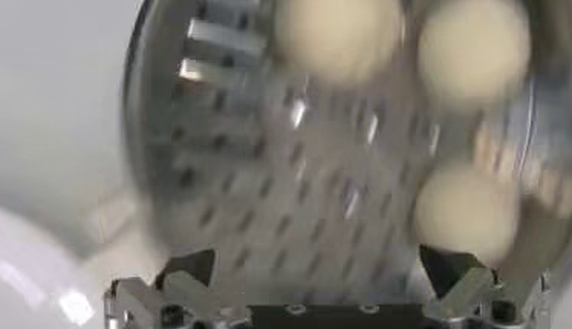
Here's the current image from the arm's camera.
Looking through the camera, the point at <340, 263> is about 13.3 inches away.
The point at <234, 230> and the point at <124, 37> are 7.9 inches apart.
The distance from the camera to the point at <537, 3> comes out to 13.0 inches.
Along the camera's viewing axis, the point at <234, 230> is 12.3 inches out.
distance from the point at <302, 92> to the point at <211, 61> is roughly 2.3 inches
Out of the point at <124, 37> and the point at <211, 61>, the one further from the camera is the point at <124, 37>.
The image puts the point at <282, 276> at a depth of 12.9 inches.
